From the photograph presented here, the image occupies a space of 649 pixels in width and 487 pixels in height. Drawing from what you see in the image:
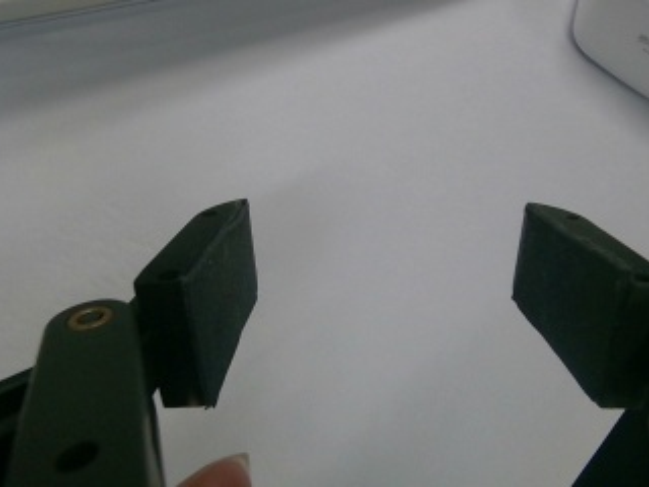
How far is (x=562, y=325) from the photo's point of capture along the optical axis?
0.088m

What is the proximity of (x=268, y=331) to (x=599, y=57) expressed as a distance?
1.094 feet

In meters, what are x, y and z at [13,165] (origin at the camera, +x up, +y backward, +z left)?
(0.031, -0.180, 0.121)

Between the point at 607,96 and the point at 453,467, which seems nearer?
the point at 453,467

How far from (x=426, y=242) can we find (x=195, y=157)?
0.388ft

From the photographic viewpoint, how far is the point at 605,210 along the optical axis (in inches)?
10.69

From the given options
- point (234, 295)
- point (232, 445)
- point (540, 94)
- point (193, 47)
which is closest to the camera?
point (234, 295)

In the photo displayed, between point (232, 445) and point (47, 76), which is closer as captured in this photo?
point (232, 445)

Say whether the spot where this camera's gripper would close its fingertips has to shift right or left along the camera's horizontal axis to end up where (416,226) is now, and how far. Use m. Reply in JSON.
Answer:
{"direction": "right", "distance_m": 0.035}

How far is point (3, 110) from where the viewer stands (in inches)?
7.38

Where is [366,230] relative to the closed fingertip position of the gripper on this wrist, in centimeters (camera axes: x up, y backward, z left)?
(0.2, -10.7, -0.8)

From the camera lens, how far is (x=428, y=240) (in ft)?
0.731

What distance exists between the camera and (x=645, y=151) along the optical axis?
12.20 inches

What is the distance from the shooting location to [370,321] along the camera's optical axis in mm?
196

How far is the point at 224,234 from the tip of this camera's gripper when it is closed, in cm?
3.7

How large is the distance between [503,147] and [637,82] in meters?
0.160

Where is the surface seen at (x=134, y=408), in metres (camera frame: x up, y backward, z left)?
(-0.020, -0.056, 0.023)

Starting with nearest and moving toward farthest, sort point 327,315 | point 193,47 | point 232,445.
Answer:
1. point 232,445
2. point 327,315
3. point 193,47

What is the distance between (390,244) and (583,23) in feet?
0.892

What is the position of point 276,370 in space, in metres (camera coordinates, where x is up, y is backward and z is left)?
(-0.051, -0.177, 0.019)

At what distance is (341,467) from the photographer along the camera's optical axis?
16.9 cm

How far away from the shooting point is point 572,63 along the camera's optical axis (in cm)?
32.4

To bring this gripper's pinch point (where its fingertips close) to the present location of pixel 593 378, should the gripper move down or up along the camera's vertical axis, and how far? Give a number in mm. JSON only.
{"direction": "down", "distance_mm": 30}

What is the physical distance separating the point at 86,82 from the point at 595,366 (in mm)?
221

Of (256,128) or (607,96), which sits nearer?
(256,128)

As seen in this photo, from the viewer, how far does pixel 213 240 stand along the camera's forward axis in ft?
0.284
